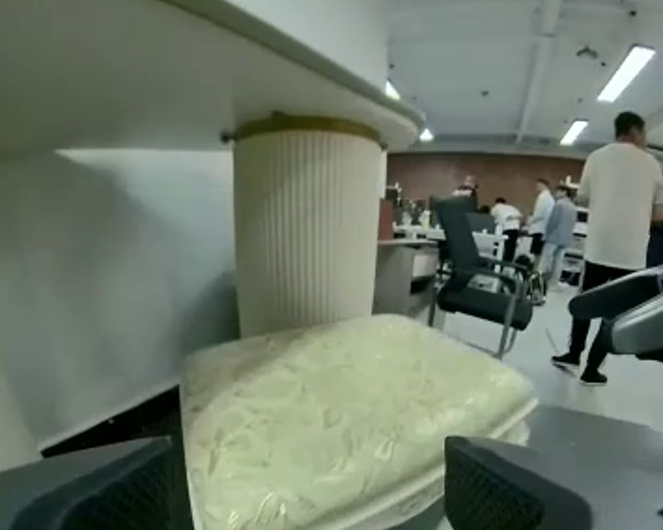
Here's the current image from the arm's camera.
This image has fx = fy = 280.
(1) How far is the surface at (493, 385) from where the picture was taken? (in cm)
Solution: 24.5cm
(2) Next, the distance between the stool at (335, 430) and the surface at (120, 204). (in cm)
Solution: 67.2cm
